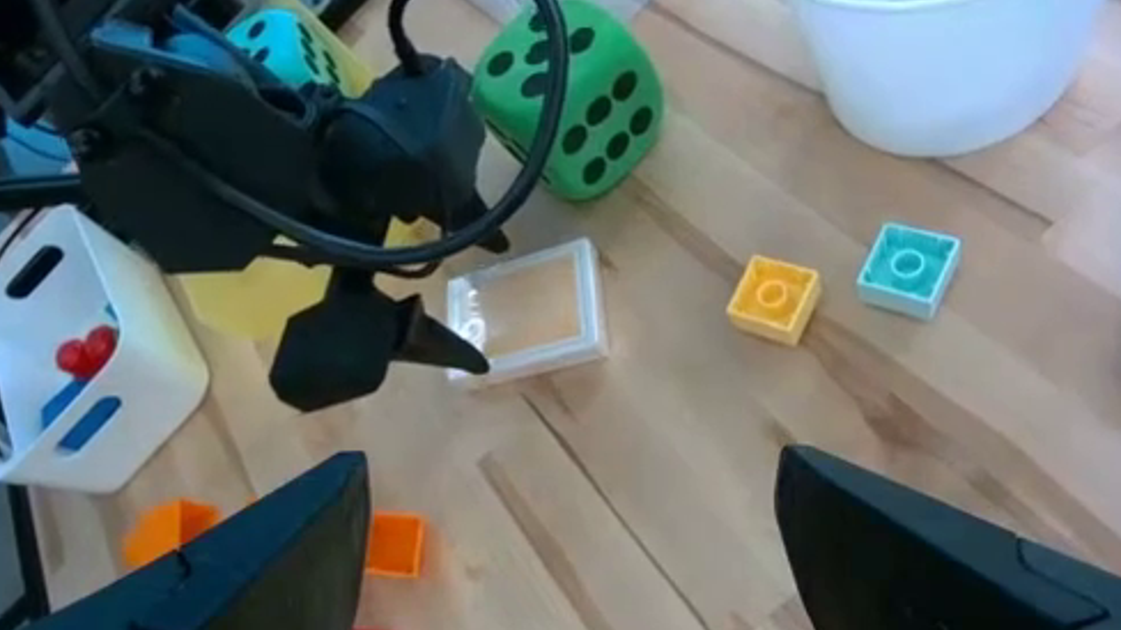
the green die near (616,93) depth (from camera) (centimetres):
39.1
the yellow block near (779,288) width (centimetres):
3.6
line length the green die near (616,93) to the teal block near (906,274) (centimetres):
16.9
depth to the teal block near (906,274) (centimetres):
32.3
the yellow block near (779,288) camera range (centimetres):
34.8
estimated width of the teal block near (906,274) (centimetres):
3.4
